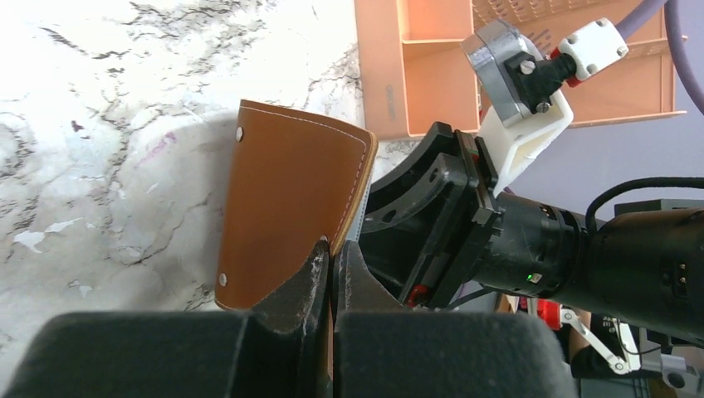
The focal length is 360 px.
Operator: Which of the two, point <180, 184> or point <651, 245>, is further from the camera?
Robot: Point <180, 184>.
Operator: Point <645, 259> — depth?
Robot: Around 5.9 in.
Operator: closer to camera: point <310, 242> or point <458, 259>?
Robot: Point <310, 242>.
